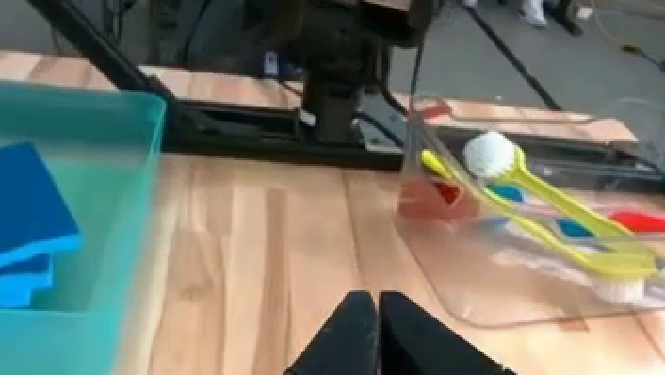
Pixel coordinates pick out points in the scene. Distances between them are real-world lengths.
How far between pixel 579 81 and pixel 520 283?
10.193ft

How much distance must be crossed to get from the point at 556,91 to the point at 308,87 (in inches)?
110.25

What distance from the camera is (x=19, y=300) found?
344 mm

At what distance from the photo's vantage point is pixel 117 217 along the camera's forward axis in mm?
468

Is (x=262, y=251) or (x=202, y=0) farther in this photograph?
(x=262, y=251)

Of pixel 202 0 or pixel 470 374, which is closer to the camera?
pixel 470 374

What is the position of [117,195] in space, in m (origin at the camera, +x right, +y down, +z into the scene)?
(-0.173, 0.006, 0.493)

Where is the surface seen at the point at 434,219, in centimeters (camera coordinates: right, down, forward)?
(8.2, 2.6, 49.4)

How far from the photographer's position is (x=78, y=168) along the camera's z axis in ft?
1.68

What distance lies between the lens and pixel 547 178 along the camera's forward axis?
0.61 meters

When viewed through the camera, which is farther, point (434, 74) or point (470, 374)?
point (434, 74)

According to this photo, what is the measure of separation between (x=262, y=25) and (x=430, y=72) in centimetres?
289.0

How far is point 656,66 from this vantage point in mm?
3727

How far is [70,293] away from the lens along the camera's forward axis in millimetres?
396

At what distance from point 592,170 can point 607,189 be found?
24 mm

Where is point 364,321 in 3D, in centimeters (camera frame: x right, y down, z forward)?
(0.5, 2.0, 9.0)

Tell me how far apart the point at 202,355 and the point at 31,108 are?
269 mm

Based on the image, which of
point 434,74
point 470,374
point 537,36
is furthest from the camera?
point 537,36

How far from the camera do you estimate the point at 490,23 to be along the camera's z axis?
12.802ft

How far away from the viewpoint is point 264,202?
0.52 metres

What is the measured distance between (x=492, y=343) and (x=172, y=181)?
290mm

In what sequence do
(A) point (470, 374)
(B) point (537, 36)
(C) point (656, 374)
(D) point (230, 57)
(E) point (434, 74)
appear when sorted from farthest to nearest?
(B) point (537, 36) > (E) point (434, 74) > (C) point (656, 374) > (D) point (230, 57) > (A) point (470, 374)

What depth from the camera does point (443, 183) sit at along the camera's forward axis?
1.577 feet
